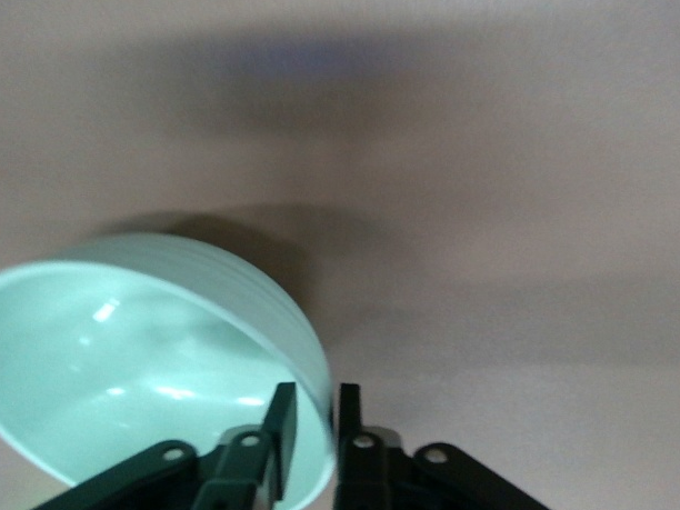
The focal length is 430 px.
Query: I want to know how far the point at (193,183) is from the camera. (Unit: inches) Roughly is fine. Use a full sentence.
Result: Relative to the camera, the point at (193,183) sits at a depth of 6 in.
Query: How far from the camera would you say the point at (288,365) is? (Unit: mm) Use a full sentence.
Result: The camera is separated from the point at (288,365) by 126 mm.
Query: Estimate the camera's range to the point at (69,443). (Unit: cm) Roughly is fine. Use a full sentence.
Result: The point at (69,443) sits 18 cm from the camera.
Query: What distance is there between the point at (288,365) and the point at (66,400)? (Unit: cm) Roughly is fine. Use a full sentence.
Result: Measured in 3D, the distance from the point at (288,365) to the point at (66,400) is 11 cm.
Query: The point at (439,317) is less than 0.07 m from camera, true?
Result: no
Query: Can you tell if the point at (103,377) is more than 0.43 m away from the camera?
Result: no
